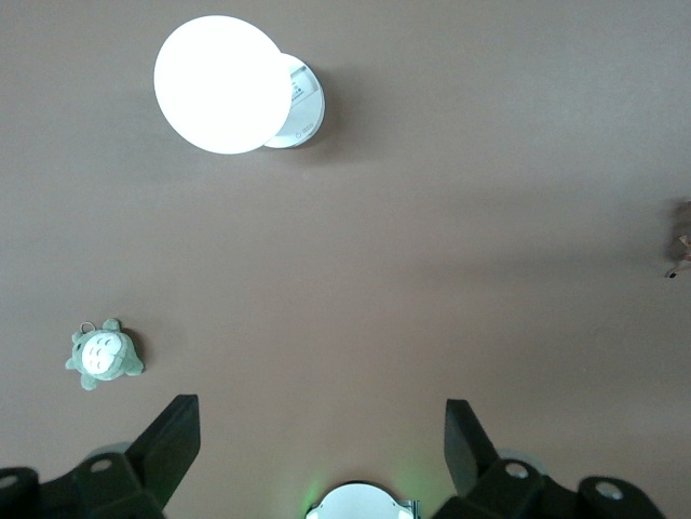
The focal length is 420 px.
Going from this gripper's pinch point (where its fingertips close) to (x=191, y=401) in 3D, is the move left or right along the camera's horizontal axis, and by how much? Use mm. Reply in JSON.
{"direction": "left", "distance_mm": 45}

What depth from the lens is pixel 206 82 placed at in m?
0.353

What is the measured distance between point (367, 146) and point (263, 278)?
0.250 meters

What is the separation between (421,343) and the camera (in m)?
0.658

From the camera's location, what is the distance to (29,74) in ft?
1.907

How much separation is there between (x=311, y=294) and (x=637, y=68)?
543 mm

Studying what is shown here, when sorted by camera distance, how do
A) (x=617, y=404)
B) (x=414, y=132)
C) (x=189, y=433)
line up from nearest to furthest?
(x=189, y=433), (x=414, y=132), (x=617, y=404)

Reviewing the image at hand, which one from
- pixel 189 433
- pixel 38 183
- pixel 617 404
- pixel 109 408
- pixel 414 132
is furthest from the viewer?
pixel 109 408

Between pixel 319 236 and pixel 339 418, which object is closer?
pixel 319 236

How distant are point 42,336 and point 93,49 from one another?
45.7 cm

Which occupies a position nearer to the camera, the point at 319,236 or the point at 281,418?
the point at 319,236

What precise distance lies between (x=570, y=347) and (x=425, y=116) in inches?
16.44

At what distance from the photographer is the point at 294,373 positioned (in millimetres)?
682

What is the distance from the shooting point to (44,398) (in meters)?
0.714

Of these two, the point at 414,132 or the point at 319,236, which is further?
the point at 319,236

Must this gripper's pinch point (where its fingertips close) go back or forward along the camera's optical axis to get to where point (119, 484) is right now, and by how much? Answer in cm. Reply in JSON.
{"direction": "back", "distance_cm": 6.9}

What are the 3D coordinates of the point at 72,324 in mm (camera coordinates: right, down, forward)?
(-450, 99, 676)

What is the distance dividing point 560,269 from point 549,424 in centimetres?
26.4

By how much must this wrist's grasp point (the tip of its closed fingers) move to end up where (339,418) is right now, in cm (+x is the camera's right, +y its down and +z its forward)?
(-0.5, 19.7, 53.6)

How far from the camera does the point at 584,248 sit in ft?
1.998

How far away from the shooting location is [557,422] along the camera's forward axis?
26.89 inches

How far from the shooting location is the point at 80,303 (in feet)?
2.186

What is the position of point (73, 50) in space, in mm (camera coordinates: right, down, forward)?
(-379, -294, 571)

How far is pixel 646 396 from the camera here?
664 millimetres

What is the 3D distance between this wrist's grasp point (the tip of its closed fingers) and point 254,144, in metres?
0.280

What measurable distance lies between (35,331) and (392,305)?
58.7cm

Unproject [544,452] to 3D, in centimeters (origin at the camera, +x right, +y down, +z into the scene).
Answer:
(33.0, 31.7, 69.9)
